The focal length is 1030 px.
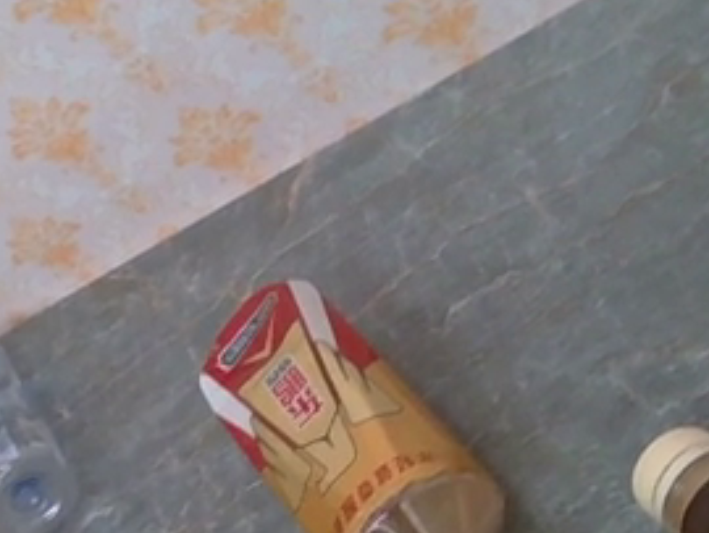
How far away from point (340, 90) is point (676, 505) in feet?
1.05

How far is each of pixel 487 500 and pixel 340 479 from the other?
0.169 ft

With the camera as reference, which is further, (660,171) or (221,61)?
(221,61)

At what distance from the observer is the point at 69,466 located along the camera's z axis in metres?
0.56

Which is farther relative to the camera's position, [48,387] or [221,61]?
[48,387]

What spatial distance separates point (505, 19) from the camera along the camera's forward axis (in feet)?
1.78

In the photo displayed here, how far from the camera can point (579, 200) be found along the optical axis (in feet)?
1.50

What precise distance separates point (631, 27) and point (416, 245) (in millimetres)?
136

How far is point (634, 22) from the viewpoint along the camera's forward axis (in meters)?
0.50

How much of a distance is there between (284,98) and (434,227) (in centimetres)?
12.8

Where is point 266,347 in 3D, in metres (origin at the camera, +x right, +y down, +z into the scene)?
(-0.037, 0.034, 0.427)

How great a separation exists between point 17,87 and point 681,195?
348 mm

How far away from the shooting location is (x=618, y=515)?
14.26 inches

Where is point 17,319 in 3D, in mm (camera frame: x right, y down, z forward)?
(-236, 36, 698)

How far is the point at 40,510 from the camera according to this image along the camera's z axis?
0.52m

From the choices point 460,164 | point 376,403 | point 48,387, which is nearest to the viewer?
point 376,403

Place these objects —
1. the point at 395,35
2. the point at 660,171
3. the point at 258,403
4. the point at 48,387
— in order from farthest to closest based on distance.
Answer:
1. the point at 48,387
2. the point at 395,35
3. the point at 660,171
4. the point at 258,403

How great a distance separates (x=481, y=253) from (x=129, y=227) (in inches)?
10.18

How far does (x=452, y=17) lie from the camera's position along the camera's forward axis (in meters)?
0.54

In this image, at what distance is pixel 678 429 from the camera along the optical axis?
1.116ft

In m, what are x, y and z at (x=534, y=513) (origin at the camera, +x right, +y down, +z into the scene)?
(0.066, 0.092, 0.381)

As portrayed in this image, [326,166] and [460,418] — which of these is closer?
[460,418]

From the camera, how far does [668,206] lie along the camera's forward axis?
16.86 inches
